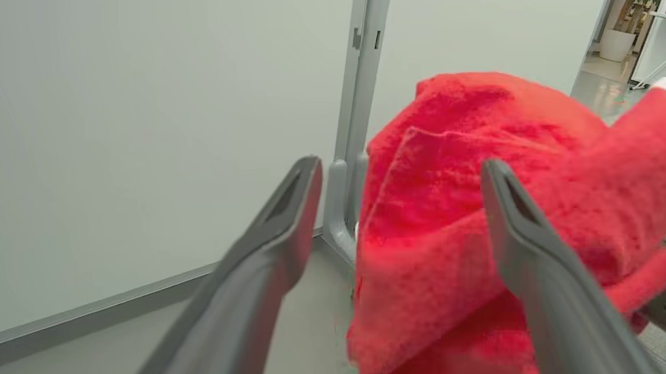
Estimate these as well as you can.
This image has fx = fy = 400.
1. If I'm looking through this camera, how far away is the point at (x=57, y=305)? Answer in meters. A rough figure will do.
0.66 meters.
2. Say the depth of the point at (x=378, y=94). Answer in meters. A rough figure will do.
0.82 meters.
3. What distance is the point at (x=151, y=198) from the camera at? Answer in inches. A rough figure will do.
26 inches.
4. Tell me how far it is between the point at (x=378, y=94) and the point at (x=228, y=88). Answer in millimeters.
311 millimeters.
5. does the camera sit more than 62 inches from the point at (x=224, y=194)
No.
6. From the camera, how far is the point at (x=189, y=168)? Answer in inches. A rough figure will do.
26 inches.
